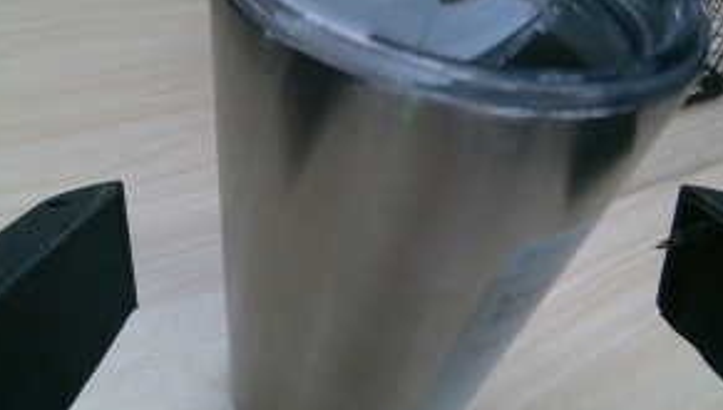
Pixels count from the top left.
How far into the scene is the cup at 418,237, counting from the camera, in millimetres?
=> It's about 91 millimetres away.
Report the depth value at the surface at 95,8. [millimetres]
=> 368 millimetres or so.
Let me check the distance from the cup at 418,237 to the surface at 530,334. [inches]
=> Close to 6.5 inches.
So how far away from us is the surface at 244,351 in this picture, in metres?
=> It's roughly 0.156 metres from the lens.
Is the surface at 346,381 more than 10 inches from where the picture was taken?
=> No
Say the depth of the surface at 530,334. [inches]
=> Its depth is about 9.3 inches.
